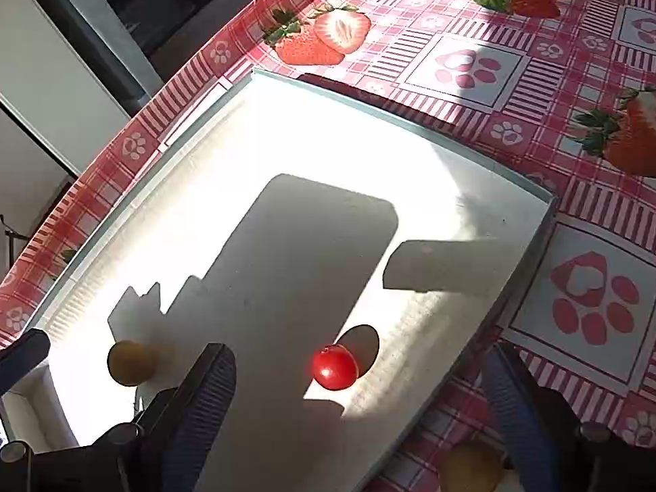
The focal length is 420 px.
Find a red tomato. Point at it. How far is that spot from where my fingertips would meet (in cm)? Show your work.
Where the fingertips would meet: pixel (360, 357), depth ~ 12.9 cm
Red tomato: pixel (335, 371), depth ~ 16.6 cm
Ahead = object depth - fingertip depth = 16.6 - 12.9 = 3.7 cm
Right of the fingertips ~ -1.0 cm
Down from the fingertips ~ 1.7 cm
Total distance = sqrt(ahead**2 + right**2 + down**2) = sqrt(3.7**2 + (-1.0)**2 + 1.7**2) = 4.2 cm
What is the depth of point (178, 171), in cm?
24.4
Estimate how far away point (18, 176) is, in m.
1.026
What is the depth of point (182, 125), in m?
0.271
